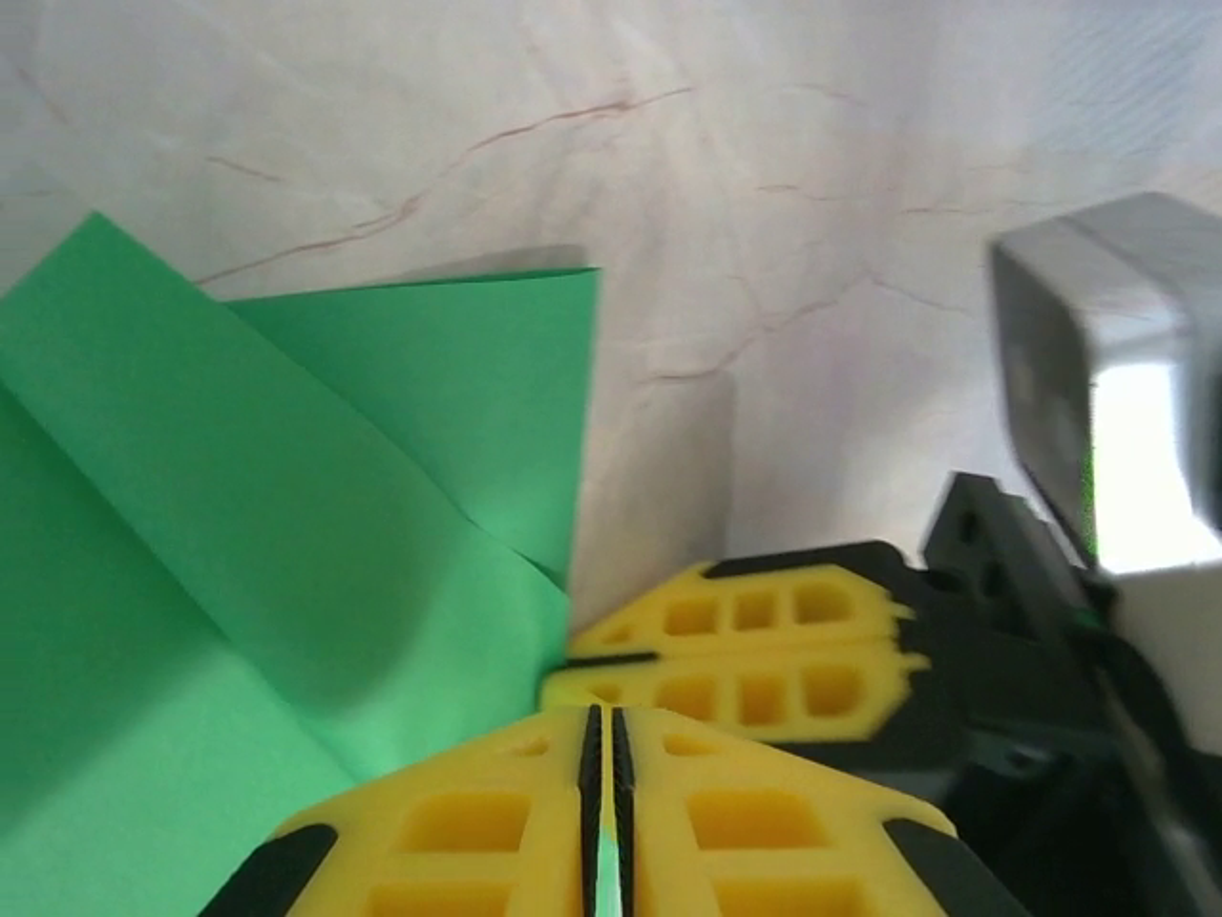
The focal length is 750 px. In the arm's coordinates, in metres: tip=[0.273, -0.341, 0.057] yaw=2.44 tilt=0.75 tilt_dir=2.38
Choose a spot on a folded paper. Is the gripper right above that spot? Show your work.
Folded paper: at (289, 554)
Going straight down, the gripper lands at: (452, 613)
Offset right in the image ≈ -0.021 m
Offset up in the image ≈ 0.020 m
Image right, in the arm's axes = (cos(yaw), sin(yaw)) = (cos(2.44), sin(2.44)) = (-0.764, 0.645)
Image up, in the arm's axes = (-sin(yaw), cos(yaw)) = (-0.645, -0.764)
Move = offset right × image right + offset up × image up = -0.021 × (-0.764, 0.645) + 0.020 × (-0.645, -0.764) = (0.003, -0.029) m
New position = tip + move = (0.273, -0.341) + (0.003, -0.029) = (0.276, -0.370) m
Distance to move = √(0.003² + (-0.029)²) = 0.029 m
Lined up (within 0.02 m)? 0.029 ≥ 0.02, so no
